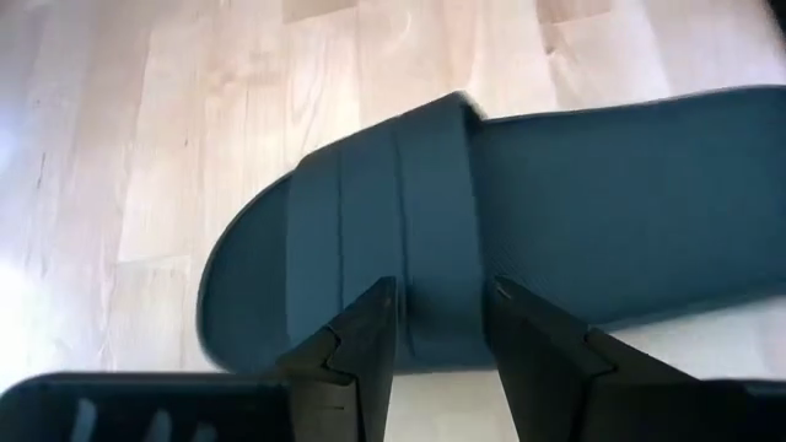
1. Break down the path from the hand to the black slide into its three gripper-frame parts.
Right by 6.7 cm, up by 1.4 cm, forward by 3.9 cm
